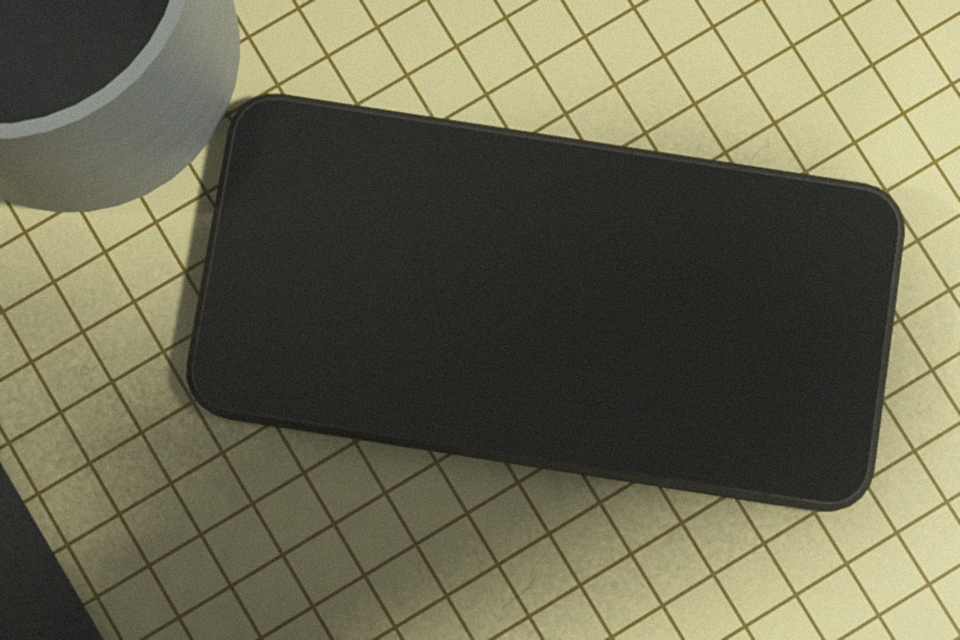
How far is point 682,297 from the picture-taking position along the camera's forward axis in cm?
45.0

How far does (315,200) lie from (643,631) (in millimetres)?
124

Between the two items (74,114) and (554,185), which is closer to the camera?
(74,114)

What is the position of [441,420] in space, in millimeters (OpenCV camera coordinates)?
(-9, 23, 446)

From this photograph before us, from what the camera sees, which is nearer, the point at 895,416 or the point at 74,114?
the point at 74,114

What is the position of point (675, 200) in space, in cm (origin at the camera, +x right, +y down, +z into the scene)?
(4.5, -2.8, 45.3)

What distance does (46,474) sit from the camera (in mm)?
453

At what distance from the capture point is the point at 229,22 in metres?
0.446

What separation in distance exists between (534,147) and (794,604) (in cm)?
12.1

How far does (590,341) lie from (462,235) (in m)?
0.038

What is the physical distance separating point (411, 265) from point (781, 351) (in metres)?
0.087

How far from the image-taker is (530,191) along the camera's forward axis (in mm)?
454

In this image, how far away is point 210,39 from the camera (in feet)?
1.387

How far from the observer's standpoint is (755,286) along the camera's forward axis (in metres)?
0.451

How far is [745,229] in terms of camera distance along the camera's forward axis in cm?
45.3

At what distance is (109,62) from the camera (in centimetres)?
46.2
